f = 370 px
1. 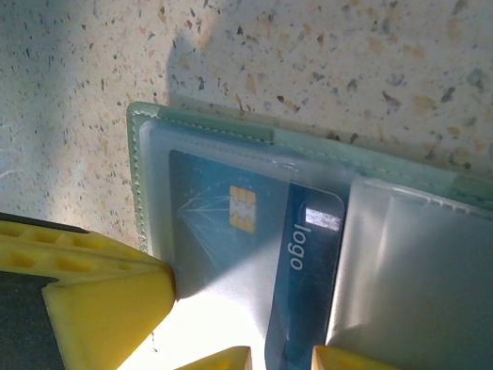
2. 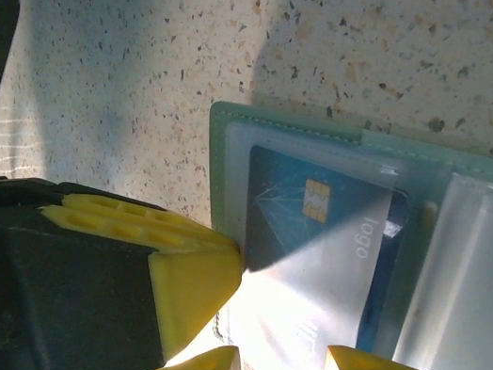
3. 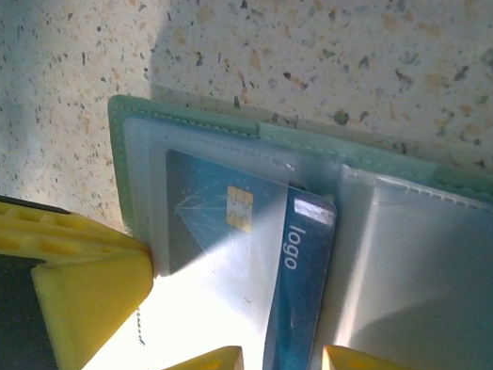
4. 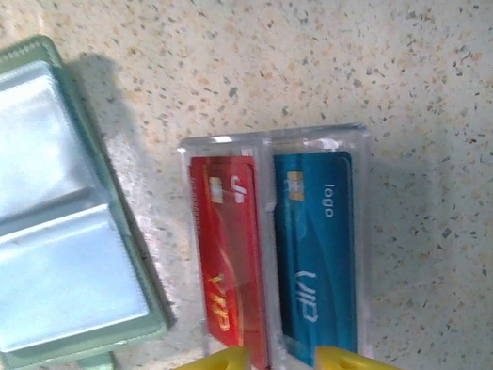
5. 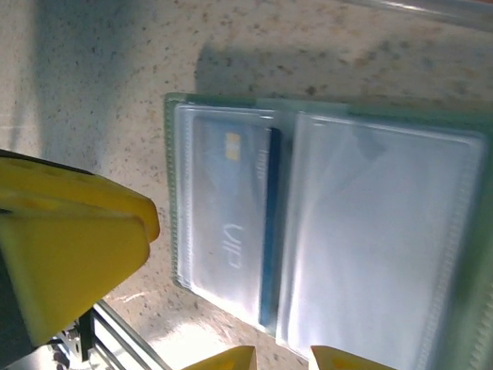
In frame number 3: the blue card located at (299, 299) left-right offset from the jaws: right: 4 mm
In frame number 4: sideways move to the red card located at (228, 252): left: 22 mm
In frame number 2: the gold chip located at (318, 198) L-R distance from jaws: right: 10 mm
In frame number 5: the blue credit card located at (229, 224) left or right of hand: left
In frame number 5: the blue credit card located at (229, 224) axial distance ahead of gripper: 79 mm
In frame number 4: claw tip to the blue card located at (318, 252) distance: 50 mm
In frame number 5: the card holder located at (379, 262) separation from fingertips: 48 mm
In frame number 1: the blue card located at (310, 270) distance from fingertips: 27 mm
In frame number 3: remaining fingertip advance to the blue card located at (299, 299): 9 mm
